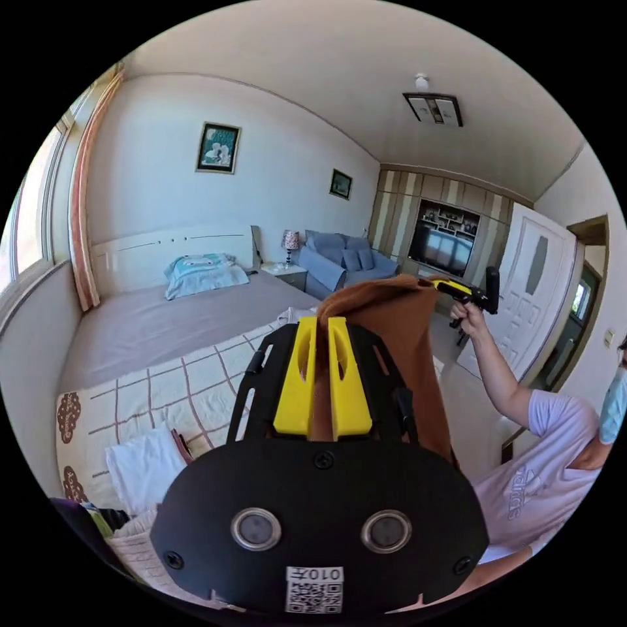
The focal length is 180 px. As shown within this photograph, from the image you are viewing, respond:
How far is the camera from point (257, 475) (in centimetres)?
4.1

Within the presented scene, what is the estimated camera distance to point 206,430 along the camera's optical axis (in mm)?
534

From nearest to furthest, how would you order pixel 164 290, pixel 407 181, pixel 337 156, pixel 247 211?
pixel 164 290 < pixel 247 211 < pixel 337 156 < pixel 407 181

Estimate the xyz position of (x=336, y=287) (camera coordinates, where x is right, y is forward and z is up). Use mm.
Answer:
(272, 2357, 423)

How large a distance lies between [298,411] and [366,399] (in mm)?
28

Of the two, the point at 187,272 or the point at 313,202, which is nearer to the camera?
the point at 187,272

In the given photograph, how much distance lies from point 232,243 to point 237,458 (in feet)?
8.109

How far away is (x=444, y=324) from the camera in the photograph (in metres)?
3.089

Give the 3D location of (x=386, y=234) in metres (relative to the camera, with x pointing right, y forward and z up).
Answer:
(1.724, 3.953, 2.079)

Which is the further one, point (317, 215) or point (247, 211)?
point (317, 215)

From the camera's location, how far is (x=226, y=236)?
197.6 cm

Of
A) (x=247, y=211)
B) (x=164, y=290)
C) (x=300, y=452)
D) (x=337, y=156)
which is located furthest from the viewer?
(x=337, y=156)

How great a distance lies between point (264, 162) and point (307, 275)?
1.777 metres

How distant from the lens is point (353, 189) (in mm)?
3153

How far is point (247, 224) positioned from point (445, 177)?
4.079m

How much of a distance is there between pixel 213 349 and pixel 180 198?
1841 mm

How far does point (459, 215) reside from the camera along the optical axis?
9.296 feet

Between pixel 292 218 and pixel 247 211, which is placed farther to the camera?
pixel 292 218

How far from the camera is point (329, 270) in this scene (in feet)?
7.897

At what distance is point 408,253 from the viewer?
12.374 ft

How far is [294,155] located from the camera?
2030 mm

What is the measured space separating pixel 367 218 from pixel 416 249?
4.501 ft

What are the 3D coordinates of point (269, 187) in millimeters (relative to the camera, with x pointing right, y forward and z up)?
(-629, 2076, 1823)
